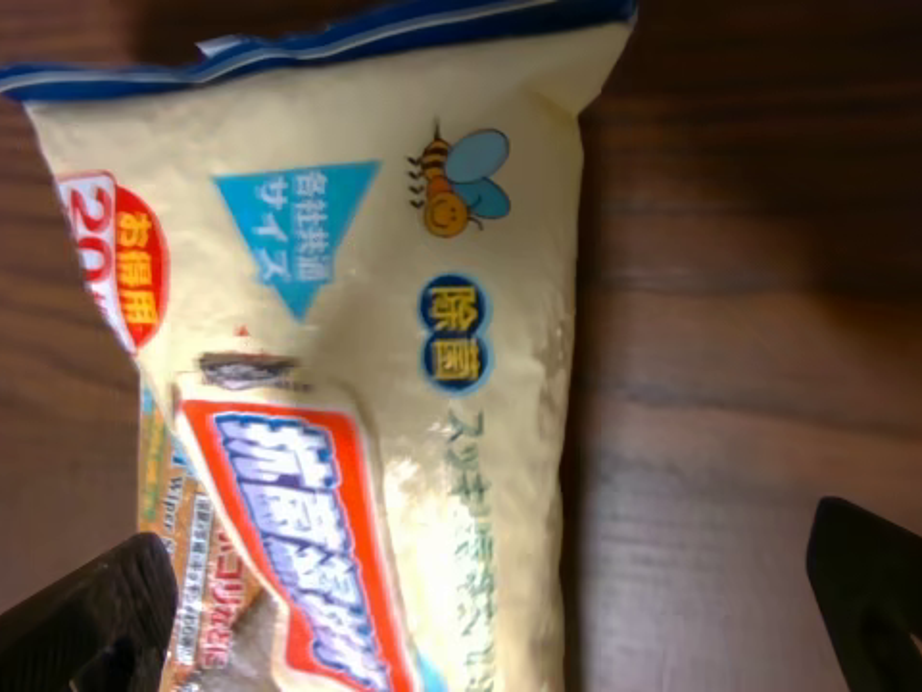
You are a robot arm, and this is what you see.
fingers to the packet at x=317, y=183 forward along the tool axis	1.3in
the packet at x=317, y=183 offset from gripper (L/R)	Left 1.0in
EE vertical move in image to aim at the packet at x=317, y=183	Up
